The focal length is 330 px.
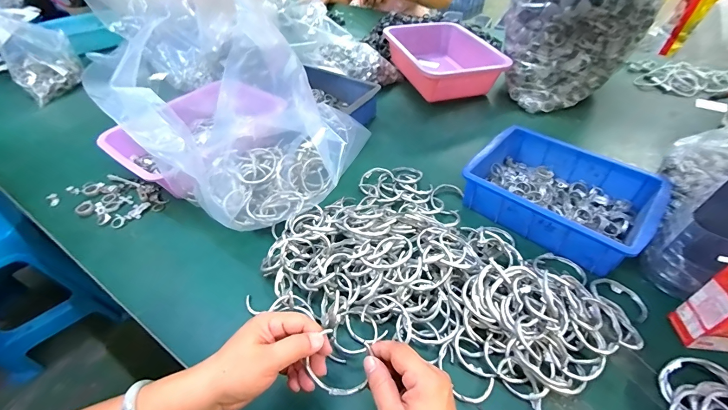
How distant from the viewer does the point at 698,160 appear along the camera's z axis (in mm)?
479

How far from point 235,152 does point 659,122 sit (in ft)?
2.797

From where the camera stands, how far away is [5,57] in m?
0.890

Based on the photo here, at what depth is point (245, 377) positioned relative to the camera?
281 millimetres

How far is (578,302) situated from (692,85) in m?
0.729

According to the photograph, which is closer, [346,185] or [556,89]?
[346,185]

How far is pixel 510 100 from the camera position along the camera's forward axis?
779mm

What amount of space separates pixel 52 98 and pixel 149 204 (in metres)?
0.584

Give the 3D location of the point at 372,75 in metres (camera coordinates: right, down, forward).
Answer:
(0.020, -0.312, 0.807)

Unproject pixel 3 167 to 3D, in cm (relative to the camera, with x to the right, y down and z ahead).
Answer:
(-75.9, -7.9, 70.3)

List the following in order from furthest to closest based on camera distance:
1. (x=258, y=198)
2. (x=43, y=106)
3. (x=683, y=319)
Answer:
(x=43, y=106)
(x=258, y=198)
(x=683, y=319)

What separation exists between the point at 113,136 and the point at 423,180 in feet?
1.888

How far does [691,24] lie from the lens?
1832 mm

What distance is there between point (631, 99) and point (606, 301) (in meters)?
0.578

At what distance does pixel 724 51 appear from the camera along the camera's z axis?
1623 mm

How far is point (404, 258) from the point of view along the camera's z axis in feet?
1.355

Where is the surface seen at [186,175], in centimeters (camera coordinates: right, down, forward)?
(-28.2, -4.6, 53.1)

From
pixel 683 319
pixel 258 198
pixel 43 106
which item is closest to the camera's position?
pixel 683 319

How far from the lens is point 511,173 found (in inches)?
23.67

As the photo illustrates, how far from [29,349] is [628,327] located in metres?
1.537

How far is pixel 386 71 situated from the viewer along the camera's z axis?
2.768ft

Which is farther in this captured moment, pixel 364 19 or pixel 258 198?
pixel 364 19

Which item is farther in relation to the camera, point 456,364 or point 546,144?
point 546,144
